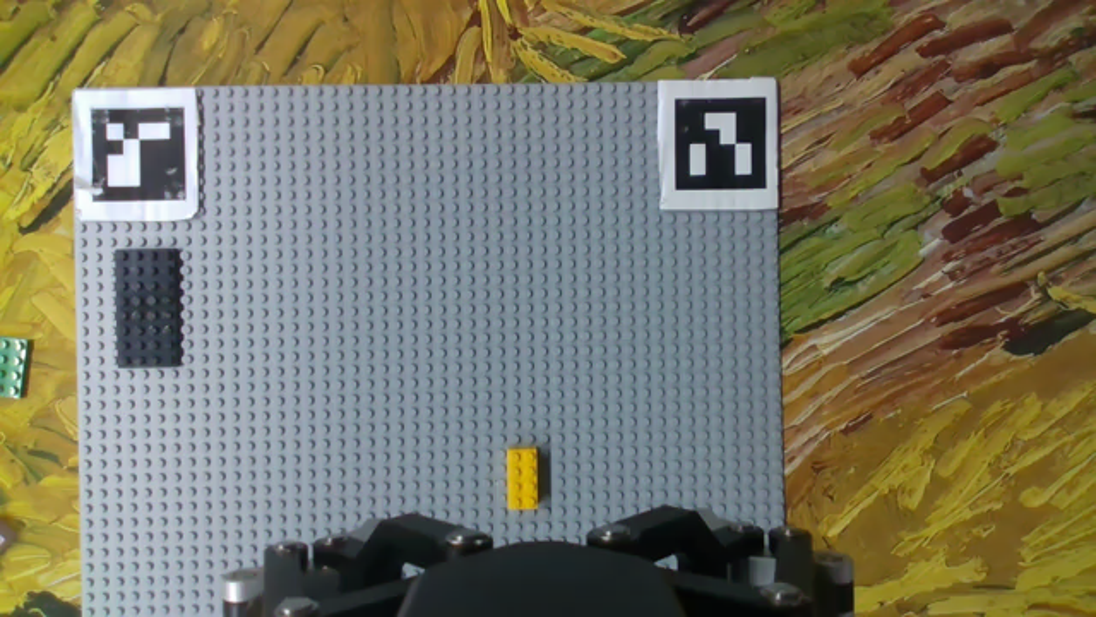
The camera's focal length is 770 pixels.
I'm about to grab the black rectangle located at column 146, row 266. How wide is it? 3 cm
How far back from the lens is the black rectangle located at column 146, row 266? 42 cm
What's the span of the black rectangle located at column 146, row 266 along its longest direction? 6 cm
